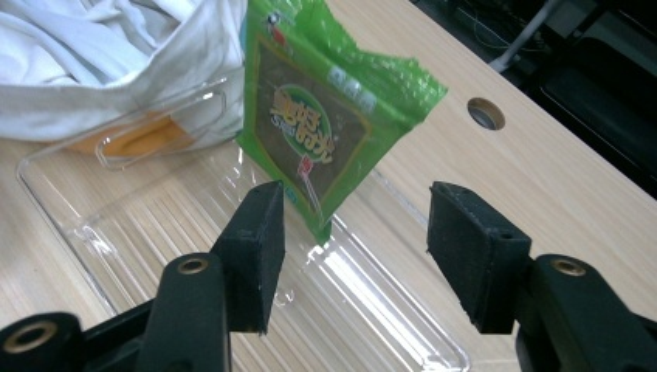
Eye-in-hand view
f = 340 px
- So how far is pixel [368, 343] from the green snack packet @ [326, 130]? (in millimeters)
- 150 mm
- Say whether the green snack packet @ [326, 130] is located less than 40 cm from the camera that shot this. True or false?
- True
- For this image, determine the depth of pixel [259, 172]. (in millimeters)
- 280 mm
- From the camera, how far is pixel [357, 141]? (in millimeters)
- 177 mm
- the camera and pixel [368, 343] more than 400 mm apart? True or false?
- False
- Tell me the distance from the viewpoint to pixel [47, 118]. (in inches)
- 7.4 in
